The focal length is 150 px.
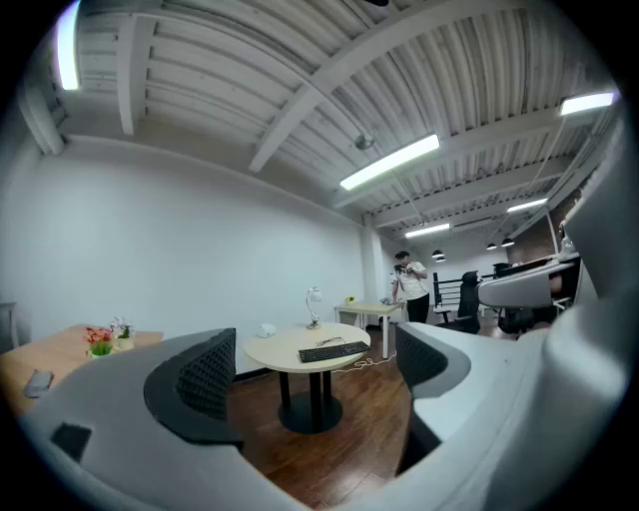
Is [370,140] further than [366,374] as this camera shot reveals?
No

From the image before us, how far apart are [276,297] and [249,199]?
1369 mm

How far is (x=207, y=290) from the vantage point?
1.36 meters

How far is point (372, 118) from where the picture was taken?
4.453ft

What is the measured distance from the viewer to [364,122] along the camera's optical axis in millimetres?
1424

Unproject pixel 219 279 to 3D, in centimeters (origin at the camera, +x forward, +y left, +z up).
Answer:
(146.6, 107.0, -28.8)

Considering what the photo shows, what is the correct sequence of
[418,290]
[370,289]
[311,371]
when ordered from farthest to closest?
[370,289], [418,290], [311,371]

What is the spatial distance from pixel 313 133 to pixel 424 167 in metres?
1.62

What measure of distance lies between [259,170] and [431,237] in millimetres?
6672

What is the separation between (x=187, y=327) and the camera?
1.14 m

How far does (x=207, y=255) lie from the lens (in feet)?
4.63

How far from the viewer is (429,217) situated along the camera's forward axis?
13.613 feet

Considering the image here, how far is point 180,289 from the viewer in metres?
1.16

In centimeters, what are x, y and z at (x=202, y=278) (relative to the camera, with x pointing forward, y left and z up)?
(134.0, 119.9, -26.5)

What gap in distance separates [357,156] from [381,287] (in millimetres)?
3082

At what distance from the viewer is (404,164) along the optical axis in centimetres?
189.8

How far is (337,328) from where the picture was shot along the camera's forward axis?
1349 millimetres

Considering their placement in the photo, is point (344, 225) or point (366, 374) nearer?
point (366, 374)

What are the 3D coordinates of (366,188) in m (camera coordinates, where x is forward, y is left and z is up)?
(2.374, -0.842, 1.115)

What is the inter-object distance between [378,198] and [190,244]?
355.4 cm

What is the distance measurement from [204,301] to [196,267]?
36.3cm

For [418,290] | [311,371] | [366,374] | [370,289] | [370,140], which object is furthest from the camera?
[370,289]

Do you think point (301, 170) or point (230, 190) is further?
point (301, 170)
